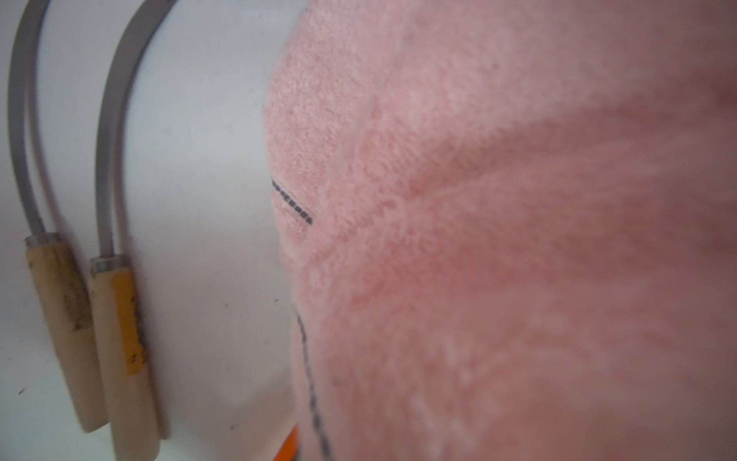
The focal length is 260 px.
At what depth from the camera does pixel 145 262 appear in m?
0.175

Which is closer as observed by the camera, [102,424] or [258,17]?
[258,17]

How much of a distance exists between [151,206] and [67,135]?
0.091 metres

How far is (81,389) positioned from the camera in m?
0.183

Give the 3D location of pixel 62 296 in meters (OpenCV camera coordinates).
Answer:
(-0.210, 0.044, 0.184)

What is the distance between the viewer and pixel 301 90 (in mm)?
110

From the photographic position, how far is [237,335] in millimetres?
156

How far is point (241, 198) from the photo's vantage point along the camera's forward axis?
0.142m

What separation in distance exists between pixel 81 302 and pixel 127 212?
0.271ft

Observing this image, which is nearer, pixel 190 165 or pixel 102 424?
pixel 190 165

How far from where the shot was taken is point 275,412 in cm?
15.4

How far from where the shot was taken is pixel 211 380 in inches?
6.65

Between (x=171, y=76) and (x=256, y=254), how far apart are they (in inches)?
4.23

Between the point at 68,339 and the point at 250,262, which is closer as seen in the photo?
the point at 250,262

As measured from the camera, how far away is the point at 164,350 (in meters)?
0.181

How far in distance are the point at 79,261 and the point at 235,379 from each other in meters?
0.157

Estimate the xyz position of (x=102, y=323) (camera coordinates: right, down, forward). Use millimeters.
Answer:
(-165, 56, 167)
